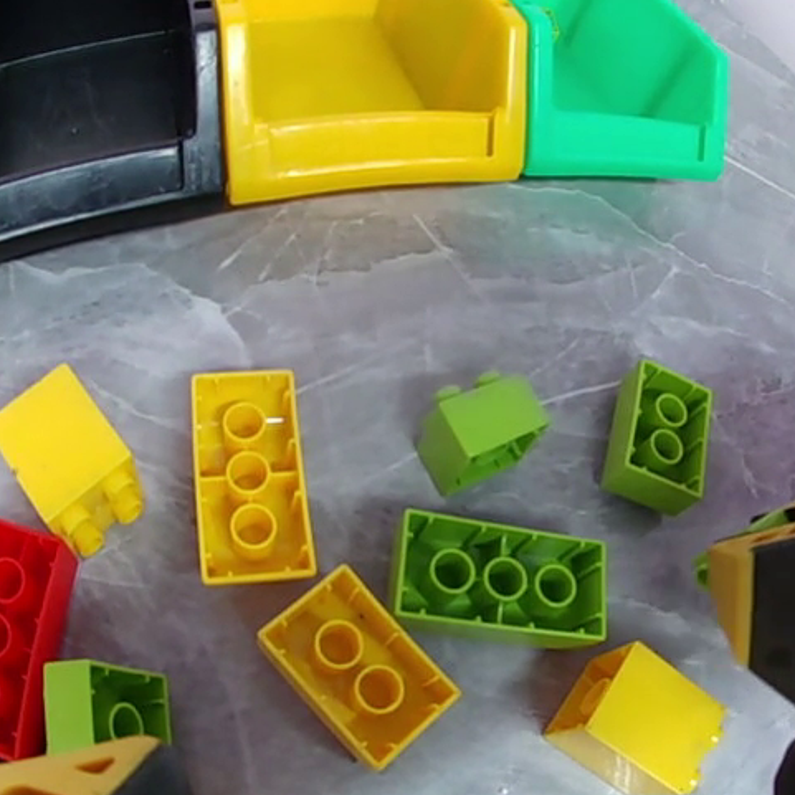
Pushing it away from the image centre, which direction does the black bin @ (61, 93) go: right or left? Answer: left
Suppose you tipped the photo onto its side so its top edge faced right. Which of the yellow brick @ (66, 455) or the small green cube @ (99, 703) would sit nearer the left edge? Answer: the small green cube
